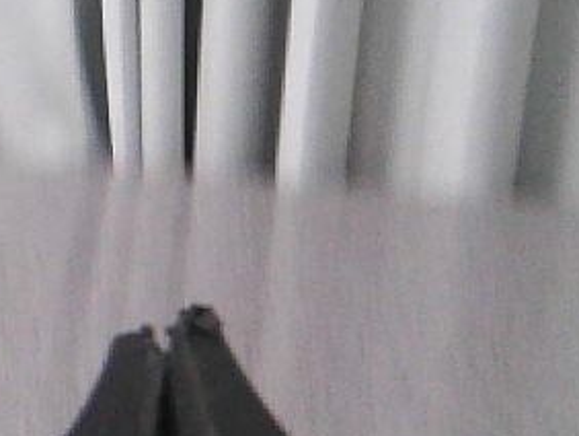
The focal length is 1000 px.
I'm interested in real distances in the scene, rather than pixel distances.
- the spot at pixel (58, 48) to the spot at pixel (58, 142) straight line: 7.0 cm.
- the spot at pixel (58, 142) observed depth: 71.3 cm.
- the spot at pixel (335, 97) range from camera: 70.9 cm.
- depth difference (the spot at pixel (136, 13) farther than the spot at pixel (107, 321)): 23.2 cm.
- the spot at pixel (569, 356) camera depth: 46.6 cm.
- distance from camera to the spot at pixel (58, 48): 69.0 cm.
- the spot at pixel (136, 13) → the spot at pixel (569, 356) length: 36.6 cm.
